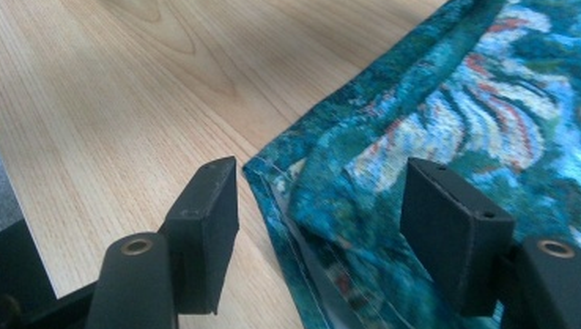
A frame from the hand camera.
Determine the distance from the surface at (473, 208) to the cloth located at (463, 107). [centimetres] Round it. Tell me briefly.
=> It's about 8 cm.
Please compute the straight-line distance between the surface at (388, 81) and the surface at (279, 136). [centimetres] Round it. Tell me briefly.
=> roughly 5 cm
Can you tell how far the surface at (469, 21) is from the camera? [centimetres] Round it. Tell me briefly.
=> I'd estimate 16 cm.
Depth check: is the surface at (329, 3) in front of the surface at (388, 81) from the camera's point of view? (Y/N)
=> N.
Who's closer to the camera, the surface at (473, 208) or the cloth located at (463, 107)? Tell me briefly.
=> The surface at (473, 208), by the look of it.
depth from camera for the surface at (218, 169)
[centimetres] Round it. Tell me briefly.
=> It's about 9 cm away.
